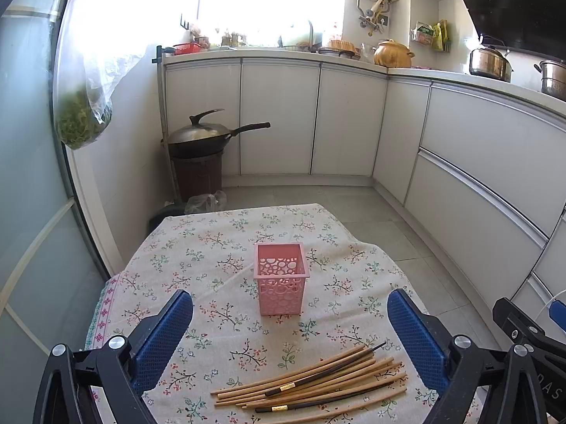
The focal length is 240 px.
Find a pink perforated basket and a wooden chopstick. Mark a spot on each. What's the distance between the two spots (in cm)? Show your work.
Pink perforated basket: pixel (277, 291), depth ≈ 35.0 cm
Wooden chopstick: pixel (353, 358), depth ≈ 30.9 cm
Offset across the image ≈ 15.0 cm
Depth offset = 35.0 − 30.9 = 4.1 cm
Total distance = √(offset across the image² + depth offset²) = √(15.0² + 4.1²) = 15.6 cm
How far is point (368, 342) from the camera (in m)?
0.343
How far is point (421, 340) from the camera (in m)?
0.075
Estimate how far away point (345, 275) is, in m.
0.475
